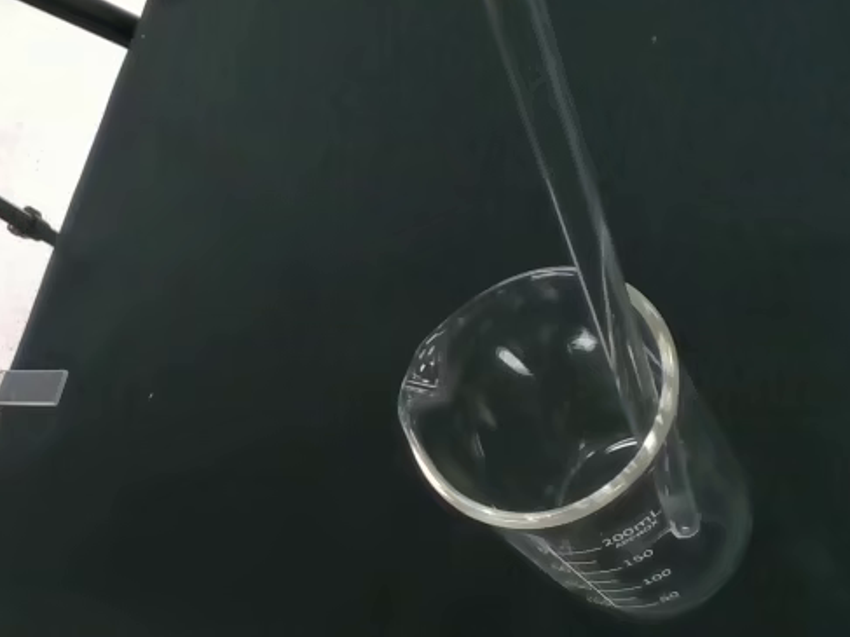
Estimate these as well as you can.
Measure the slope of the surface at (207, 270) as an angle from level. ~0°
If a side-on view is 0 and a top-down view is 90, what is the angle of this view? ~50°
